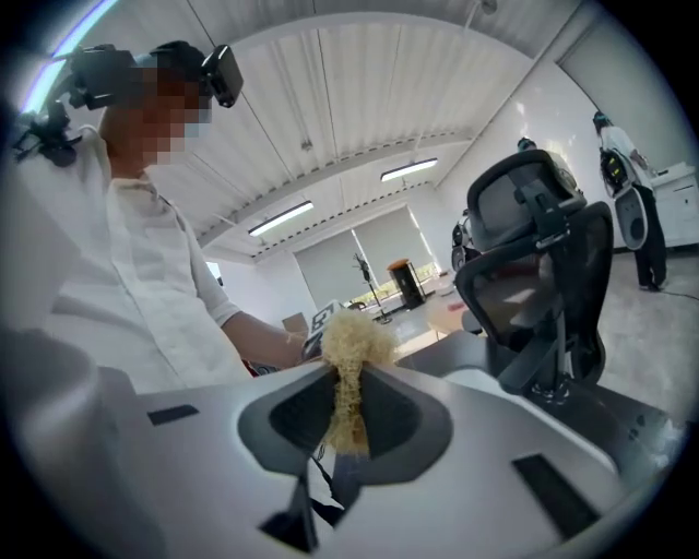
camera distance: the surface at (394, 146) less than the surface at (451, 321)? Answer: no
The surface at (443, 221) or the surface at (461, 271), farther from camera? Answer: the surface at (443, 221)
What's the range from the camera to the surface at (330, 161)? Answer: about 7 feet
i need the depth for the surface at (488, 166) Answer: about 7 feet
